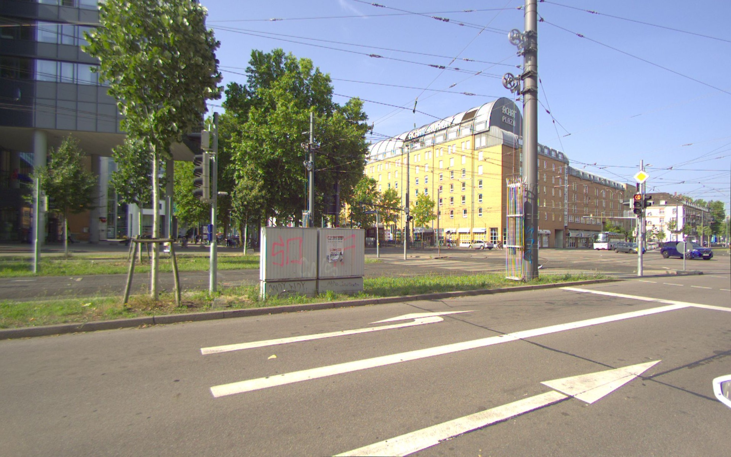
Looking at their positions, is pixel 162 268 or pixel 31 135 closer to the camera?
pixel 162 268

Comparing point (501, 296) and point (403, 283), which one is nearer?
point (501, 296)

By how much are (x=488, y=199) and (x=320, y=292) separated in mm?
70648

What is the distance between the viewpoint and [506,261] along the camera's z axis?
38.3 feet

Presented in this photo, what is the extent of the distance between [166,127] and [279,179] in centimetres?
3809

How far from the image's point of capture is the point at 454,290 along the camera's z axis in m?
8.84

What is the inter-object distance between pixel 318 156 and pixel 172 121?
2935 cm

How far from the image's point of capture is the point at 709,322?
6.36 m

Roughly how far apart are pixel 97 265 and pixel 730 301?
20.7 m

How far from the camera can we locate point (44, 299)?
763 cm

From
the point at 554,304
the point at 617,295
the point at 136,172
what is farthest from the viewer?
the point at 136,172

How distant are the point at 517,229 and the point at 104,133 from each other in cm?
3743

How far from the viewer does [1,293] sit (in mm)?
9072

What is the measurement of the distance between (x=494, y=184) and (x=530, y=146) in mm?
64845

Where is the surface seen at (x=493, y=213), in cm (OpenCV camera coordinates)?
(2444, -336, 7293)

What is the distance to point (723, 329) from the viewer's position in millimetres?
5942

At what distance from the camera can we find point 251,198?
3053 cm

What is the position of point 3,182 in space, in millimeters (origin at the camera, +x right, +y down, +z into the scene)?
(-38372, -4925, 39392)

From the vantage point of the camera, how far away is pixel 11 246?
28231 millimetres

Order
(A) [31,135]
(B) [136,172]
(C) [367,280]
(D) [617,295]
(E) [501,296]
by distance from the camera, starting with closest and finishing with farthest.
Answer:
(E) [501,296], (D) [617,295], (C) [367,280], (B) [136,172], (A) [31,135]

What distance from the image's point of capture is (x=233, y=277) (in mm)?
12920

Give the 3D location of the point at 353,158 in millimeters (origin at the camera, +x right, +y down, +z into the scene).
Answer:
(-1657, -7816, 42274)

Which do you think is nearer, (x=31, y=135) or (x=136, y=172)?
(x=136, y=172)
